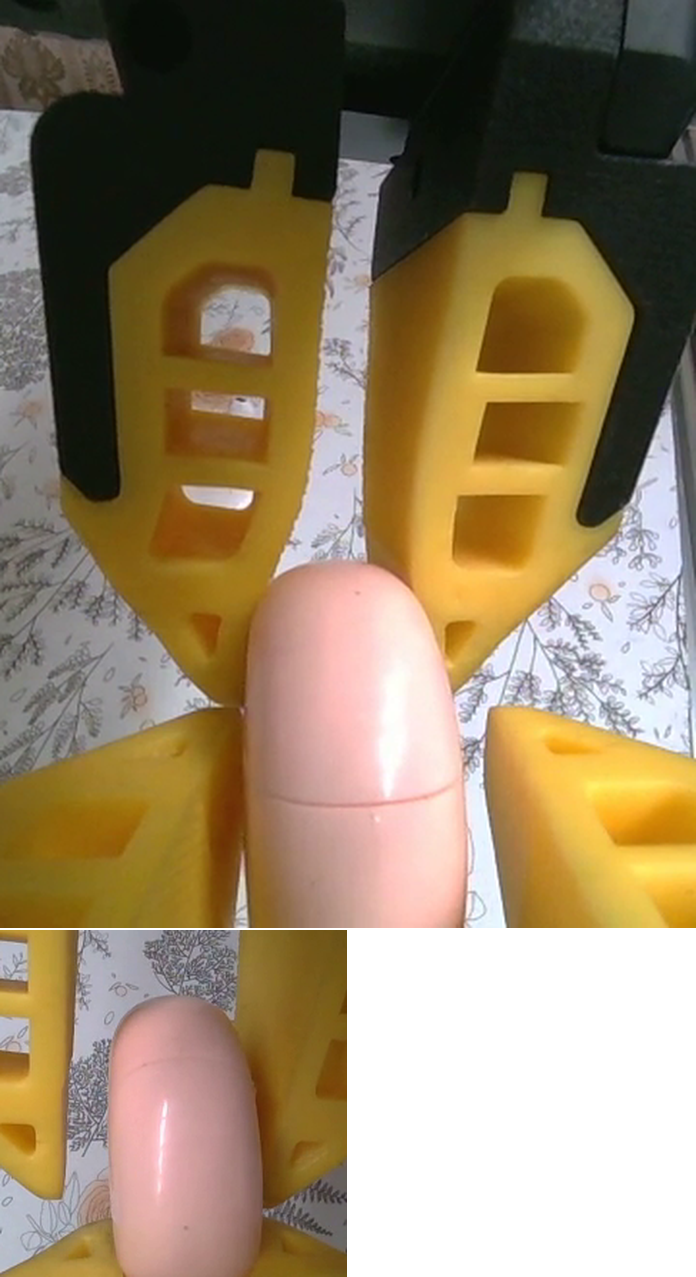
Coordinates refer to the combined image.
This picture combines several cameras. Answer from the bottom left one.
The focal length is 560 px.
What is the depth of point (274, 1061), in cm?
8.2
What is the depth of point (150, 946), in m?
0.314
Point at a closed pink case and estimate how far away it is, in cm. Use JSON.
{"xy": [186, 1158], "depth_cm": 6.6}
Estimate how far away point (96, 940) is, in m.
0.309
